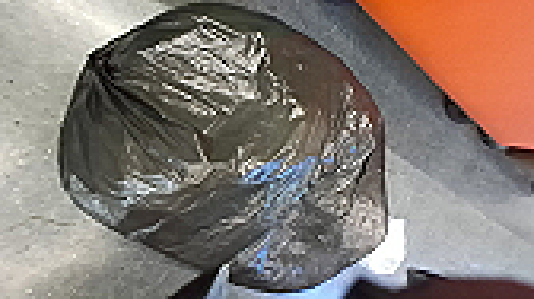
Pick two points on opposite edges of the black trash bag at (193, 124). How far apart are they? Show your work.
Physical size ≈ 31.2 cm
Edge pixels: (84, 76), (383, 209)
Size in the image = √((383 − 84)² + (209 − 76)²) = 327 px
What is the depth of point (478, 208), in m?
0.864
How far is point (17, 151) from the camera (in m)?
0.327
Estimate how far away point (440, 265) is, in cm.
79.2
